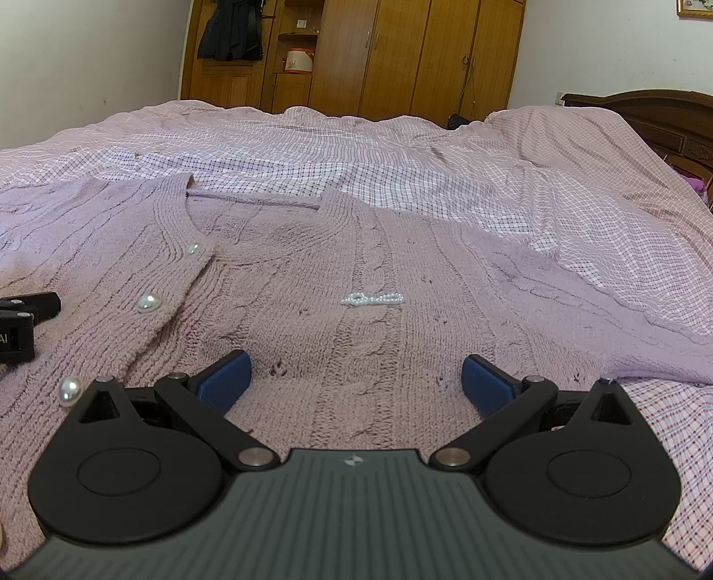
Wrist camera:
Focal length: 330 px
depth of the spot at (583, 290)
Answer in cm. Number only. 28.8
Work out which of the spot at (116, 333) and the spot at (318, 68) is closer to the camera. spot at (116, 333)
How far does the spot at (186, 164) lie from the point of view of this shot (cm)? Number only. 40.7
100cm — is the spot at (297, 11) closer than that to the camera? nope
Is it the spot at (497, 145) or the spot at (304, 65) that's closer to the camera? spot at (497, 145)
